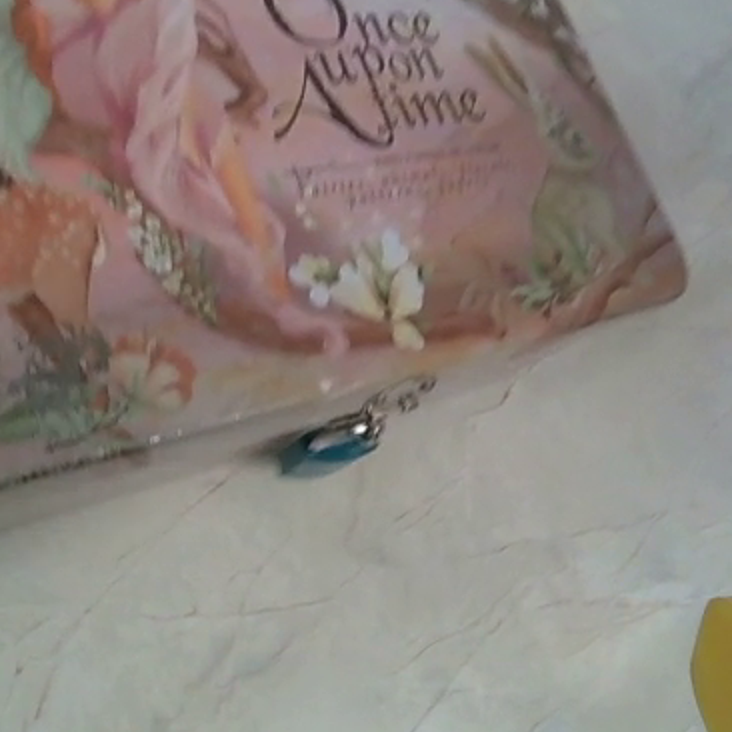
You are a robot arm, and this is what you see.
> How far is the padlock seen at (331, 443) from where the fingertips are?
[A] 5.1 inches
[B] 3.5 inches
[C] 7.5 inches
A
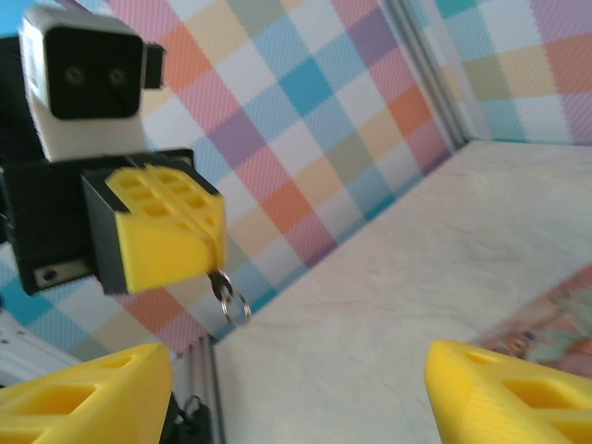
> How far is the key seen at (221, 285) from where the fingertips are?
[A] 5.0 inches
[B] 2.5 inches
B
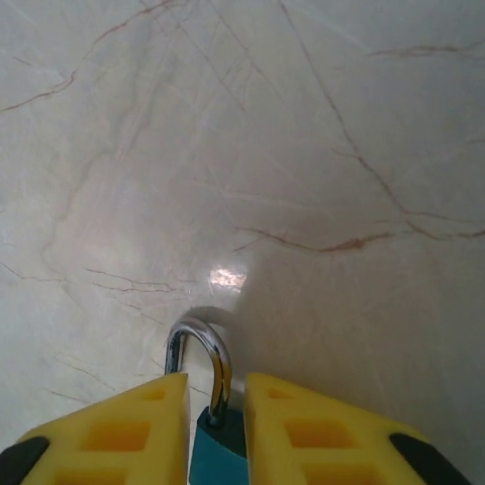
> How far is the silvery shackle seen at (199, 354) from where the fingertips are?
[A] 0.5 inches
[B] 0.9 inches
A
